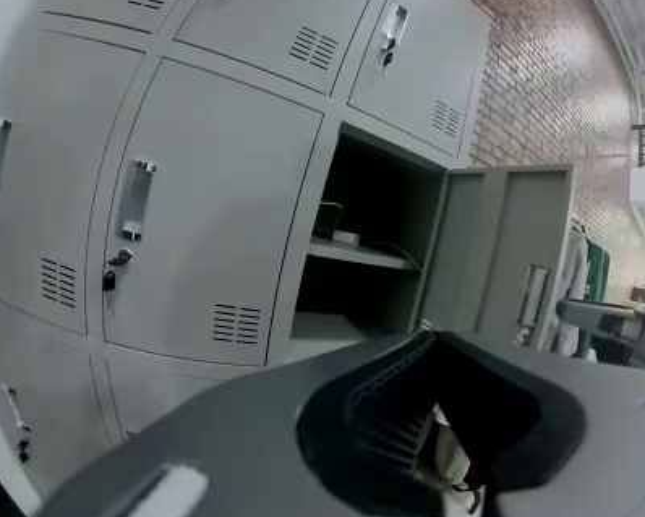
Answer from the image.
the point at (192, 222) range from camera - 335 millimeters
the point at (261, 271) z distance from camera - 371 millimeters
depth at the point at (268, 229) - 363 millimeters
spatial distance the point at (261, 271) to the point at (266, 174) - 138 millimeters
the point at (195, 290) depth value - 350 millimeters
